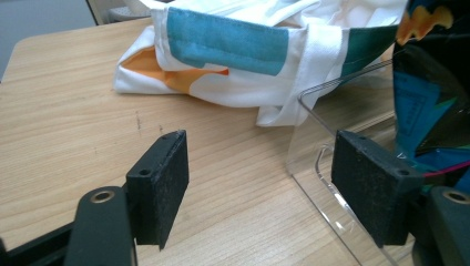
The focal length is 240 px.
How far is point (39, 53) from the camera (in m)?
0.355
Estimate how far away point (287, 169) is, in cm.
21.4
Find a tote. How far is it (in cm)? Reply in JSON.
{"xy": [237, 52], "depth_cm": 17.2}
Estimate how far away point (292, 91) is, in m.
0.166
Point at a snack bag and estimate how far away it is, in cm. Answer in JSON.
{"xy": [431, 54], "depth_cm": 14.0}
